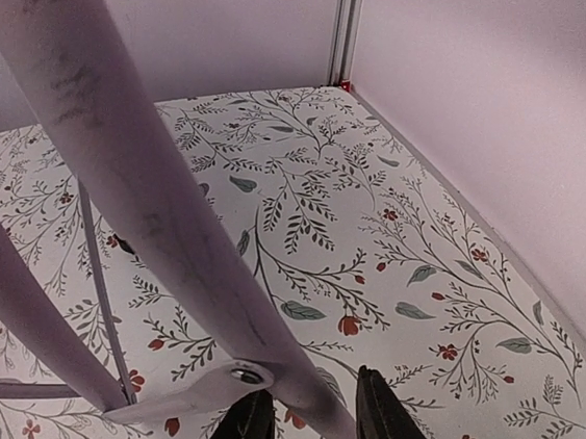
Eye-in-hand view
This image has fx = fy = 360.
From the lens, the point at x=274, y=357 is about 6.7 cm away.
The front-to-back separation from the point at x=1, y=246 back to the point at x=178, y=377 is 12.4 cm.
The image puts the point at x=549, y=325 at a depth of 23.5 cm.
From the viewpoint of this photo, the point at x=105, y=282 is 24.4 cm away.
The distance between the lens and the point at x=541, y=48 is 23.8 cm.
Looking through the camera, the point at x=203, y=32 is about 48.0 cm away.
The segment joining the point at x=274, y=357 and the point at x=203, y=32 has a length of 53.5 cm.
